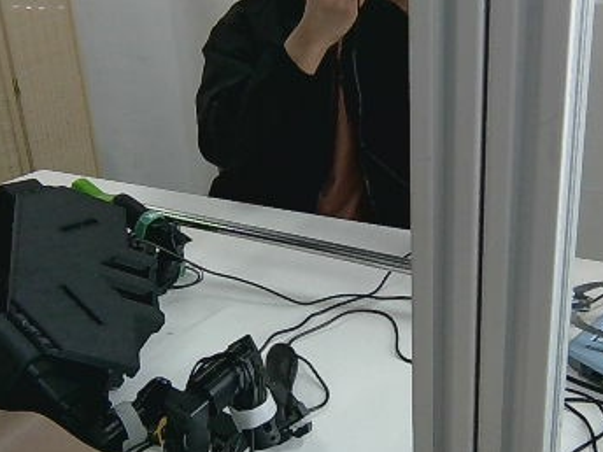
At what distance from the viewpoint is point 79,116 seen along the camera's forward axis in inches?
96.30

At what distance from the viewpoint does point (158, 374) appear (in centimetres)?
85.9

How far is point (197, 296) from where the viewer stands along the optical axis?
1025 millimetres

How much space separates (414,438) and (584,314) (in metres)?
0.54

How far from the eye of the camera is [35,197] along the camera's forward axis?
0.83 meters

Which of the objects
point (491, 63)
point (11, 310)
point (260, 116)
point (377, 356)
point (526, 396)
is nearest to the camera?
point (491, 63)

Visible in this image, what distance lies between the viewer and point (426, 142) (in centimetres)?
32.0

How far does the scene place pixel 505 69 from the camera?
0.29 meters

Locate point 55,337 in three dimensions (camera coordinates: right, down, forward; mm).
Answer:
(-209, 95, 692)

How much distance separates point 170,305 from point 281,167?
1.318 ft

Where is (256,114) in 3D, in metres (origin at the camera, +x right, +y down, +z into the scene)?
(-0.070, -0.176, 1.289)

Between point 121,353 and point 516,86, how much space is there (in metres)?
0.52

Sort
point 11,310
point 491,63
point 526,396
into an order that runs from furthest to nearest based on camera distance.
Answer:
1. point 11,310
2. point 526,396
3. point 491,63

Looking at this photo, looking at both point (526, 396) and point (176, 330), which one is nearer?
point (526, 396)

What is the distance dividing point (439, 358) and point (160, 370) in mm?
564

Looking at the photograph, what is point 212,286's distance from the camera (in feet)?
3.45

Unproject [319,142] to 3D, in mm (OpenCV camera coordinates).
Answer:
(30, -135, 1316)

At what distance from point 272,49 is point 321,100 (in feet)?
0.36

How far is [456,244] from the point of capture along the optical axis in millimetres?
327

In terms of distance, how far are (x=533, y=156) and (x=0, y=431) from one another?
461mm

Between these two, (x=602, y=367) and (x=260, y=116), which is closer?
(x=602, y=367)

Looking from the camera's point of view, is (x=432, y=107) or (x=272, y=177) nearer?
(x=432, y=107)

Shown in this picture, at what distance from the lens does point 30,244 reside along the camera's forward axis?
0.77 meters
